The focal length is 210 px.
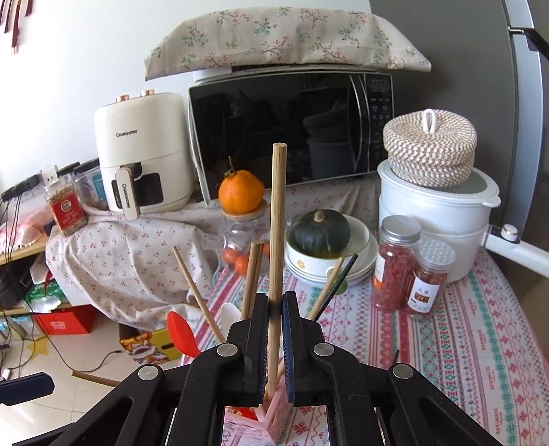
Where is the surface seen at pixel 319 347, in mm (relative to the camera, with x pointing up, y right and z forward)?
(-42, 16, 83)

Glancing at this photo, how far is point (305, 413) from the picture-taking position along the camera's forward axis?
24.5cm

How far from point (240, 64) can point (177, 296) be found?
0.559 metres

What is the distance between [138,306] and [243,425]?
0.525 meters

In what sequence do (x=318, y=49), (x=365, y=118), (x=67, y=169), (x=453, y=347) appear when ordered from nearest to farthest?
(x=453, y=347) < (x=318, y=49) < (x=365, y=118) < (x=67, y=169)

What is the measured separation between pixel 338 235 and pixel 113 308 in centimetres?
58.4

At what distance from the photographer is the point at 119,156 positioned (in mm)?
473

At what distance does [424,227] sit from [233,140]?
15.10 inches

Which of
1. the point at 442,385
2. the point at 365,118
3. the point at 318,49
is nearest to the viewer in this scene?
the point at 442,385

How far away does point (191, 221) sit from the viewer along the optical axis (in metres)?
0.561

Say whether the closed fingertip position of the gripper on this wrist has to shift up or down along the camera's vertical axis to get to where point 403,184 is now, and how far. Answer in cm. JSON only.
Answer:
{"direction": "up", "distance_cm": 10.9}

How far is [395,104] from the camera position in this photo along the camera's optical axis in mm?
569

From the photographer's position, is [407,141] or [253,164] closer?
[407,141]

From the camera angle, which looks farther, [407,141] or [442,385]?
[407,141]

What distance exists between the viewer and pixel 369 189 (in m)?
0.639

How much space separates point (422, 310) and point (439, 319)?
1.94 inches

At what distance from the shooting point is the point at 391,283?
0.336m

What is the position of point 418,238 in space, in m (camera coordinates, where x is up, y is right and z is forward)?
(-0.011, 0.190, 0.299)

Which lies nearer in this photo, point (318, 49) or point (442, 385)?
point (442, 385)

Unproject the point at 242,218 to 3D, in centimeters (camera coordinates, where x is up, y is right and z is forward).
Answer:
(2.1, -5.8, 43.9)

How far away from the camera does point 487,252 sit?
1.435 ft

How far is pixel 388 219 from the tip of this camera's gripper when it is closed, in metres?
0.260

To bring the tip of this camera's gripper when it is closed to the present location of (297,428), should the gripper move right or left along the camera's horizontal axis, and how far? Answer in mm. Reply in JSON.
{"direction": "right", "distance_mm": 24}

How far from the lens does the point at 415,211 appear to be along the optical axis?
1.130 ft

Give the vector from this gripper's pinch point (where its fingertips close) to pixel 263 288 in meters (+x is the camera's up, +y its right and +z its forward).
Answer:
(-0.069, -0.023, 0.319)

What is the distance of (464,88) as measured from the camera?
416 millimetres

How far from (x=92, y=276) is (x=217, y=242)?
35.3cm
